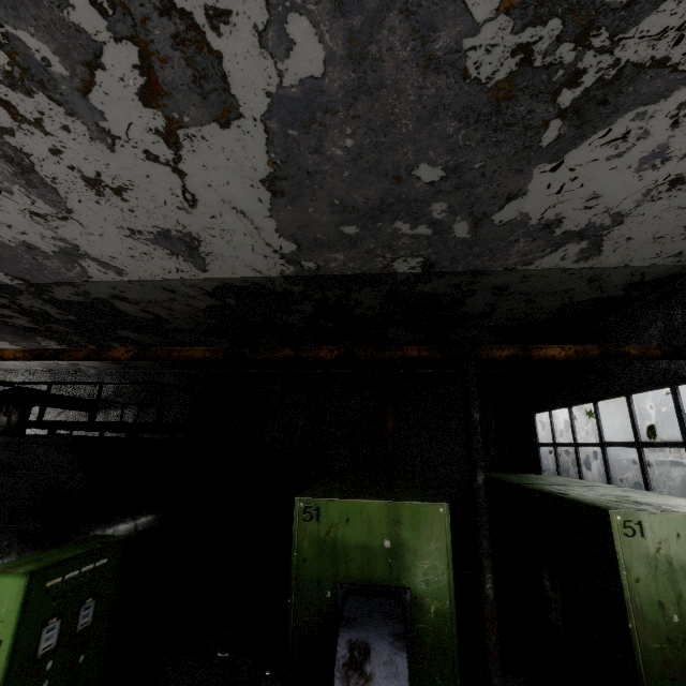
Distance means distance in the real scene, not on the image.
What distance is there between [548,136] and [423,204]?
5.07ft

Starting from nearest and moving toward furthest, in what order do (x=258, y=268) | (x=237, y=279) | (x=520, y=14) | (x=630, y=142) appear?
(x=520, y=14), (x=630, y=142), (x=258, y=268), (x=237, y=279)

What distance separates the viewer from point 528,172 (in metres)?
4.15

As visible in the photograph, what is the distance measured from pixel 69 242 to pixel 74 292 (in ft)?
8.29

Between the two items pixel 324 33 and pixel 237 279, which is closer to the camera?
pixel 324 33

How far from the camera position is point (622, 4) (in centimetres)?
257

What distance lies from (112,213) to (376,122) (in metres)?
4.10

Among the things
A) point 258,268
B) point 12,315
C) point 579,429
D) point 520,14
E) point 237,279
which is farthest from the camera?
point 579,429

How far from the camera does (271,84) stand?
3.20 meters

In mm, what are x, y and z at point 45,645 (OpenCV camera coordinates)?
(-2972, 3026, 3428)

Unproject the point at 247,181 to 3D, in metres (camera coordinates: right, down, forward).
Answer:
(-1.23, -2.07, 4.41)

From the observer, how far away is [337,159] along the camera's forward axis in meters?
4.02

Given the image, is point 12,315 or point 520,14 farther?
point 12,315

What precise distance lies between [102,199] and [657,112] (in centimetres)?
663

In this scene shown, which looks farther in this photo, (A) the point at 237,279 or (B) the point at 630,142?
(A) the point at 237,279

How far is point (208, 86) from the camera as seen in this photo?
3232mm

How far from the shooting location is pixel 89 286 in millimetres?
7570

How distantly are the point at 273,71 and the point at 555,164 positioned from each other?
328 centimetres

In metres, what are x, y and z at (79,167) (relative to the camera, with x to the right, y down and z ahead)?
(-3.25, -2.17, 4.24)

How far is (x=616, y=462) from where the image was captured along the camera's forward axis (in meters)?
14.2

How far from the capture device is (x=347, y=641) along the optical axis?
3297 mm

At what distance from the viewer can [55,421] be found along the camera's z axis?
21.0ft

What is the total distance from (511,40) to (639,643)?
20.5 ft
